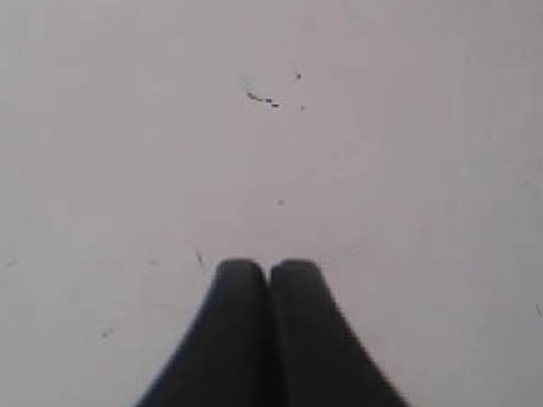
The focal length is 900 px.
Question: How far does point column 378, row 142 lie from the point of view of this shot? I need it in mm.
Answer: 326

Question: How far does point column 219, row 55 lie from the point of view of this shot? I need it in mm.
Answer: 368

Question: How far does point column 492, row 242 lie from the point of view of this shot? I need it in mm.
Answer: 292

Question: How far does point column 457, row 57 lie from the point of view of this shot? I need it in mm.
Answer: 348

